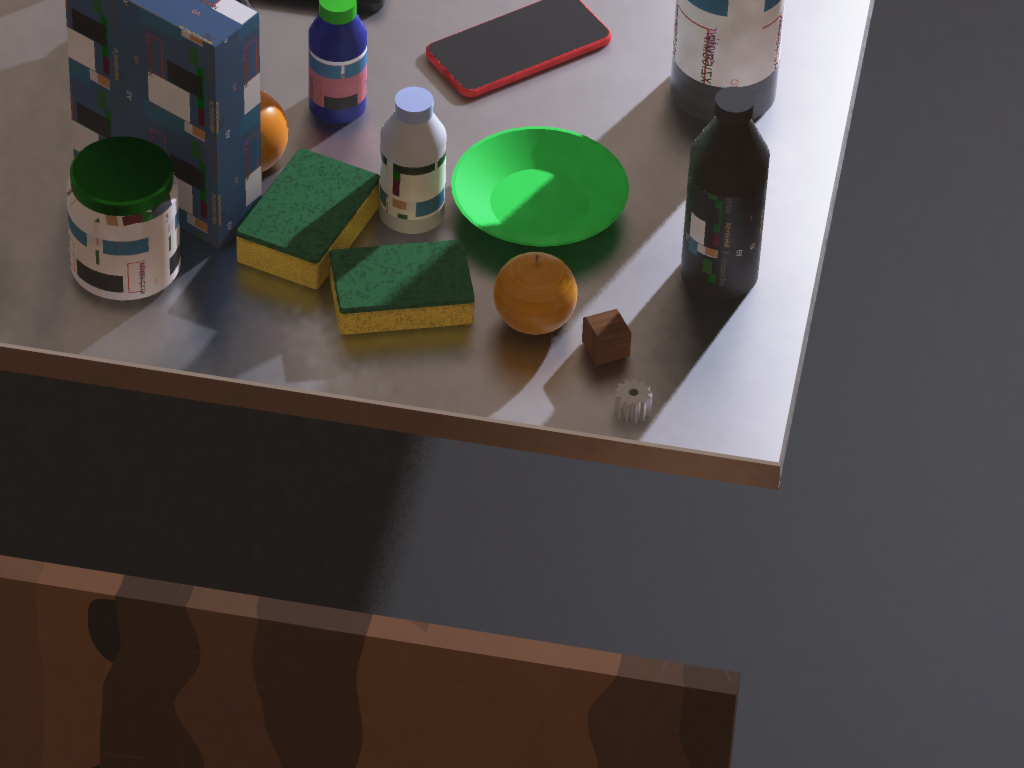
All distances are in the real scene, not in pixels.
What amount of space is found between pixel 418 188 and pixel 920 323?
4.384 ft

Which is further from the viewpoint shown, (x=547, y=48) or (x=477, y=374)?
(x=547, y=48)

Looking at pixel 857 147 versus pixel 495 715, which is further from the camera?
pixel 857 147

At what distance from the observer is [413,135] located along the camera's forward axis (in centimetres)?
339.8

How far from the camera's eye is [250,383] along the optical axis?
10.953ft

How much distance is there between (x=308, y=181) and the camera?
3.45 metres

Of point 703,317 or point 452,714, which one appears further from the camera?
point 703,317

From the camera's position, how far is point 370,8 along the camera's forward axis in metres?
3.65

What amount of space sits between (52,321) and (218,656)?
478mm

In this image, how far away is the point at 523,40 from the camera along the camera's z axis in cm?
361.9

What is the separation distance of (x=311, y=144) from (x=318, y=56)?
0.07 metres

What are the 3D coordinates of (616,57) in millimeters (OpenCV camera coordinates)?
(87, -271, 3620)

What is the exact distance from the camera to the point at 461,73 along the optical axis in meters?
3.59

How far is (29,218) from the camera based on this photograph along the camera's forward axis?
11.351ft

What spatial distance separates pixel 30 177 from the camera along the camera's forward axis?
3494 mm

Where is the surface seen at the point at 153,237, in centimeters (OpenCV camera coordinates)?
(-27.6, -11.3, 335.3)

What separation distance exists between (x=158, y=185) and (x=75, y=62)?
14.7cm
